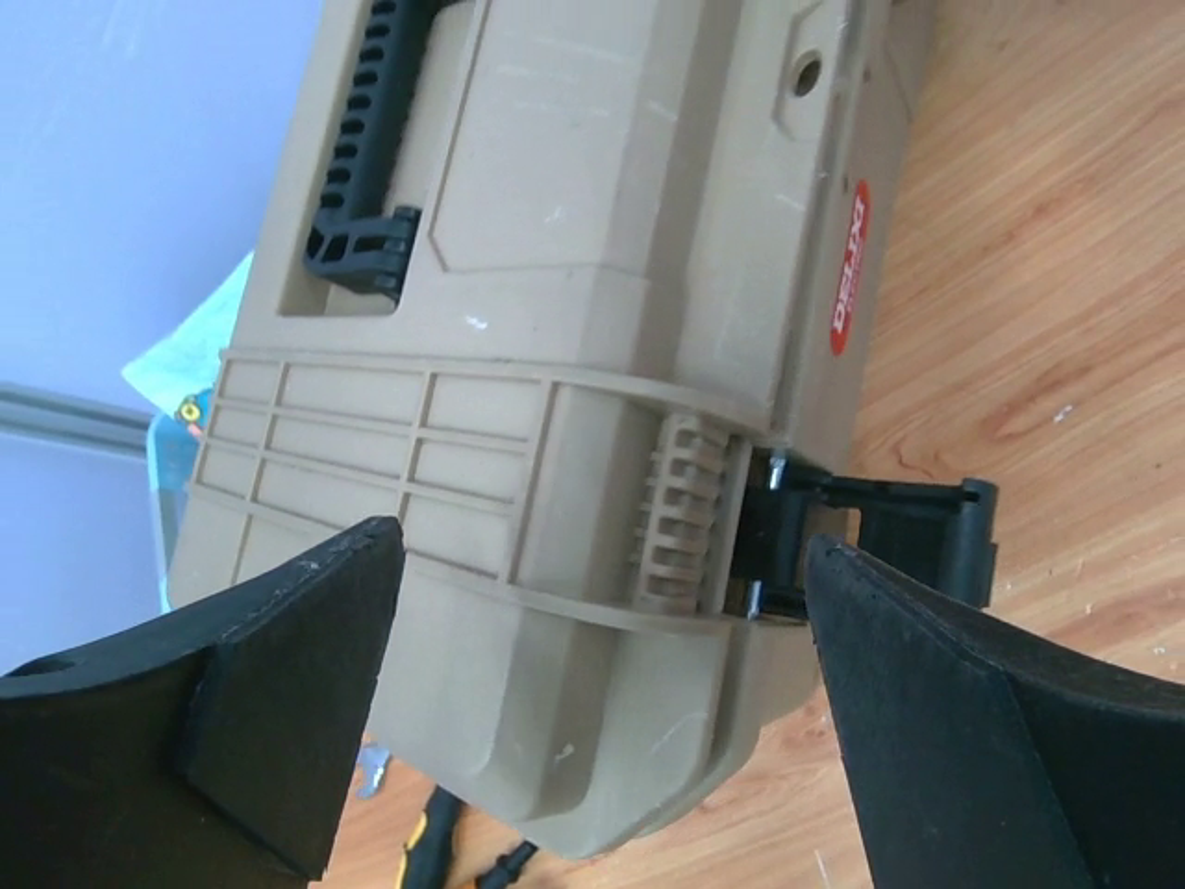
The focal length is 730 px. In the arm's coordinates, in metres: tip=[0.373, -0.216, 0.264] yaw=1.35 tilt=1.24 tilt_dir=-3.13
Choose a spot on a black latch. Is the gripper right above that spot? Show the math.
Black latch: at (923, 528)
Spot straight below the gripper: (733, 577)
Error right in the image ≈ 0.045 m
Error up in the image ≈ 0.016 m
Image right, in the arm's axes = (cos(yaw), sin(yaw)) = (cos(1.35), sin(1.35)) = (0.219, 0.976)
Image up, in the arm's axes = (-sin(yaw), cos(yaw)) = (-0.976, 0.219)
Move = error right × image right + error up × image up = 0.045 × (0.219, 0.976) + 0.016 × (-0.976, 0.219) = (-0.006, 0.047) m
Target = tip + move = (0.373, -0.216) + (-0.006, 0.047) = (0.367, -0.169) m
Distance to move = √((-0.006)² + 0.047²) = 0.047 m
Lined up (within 0.02 m)? 0.047 ≥ 0.02, so no
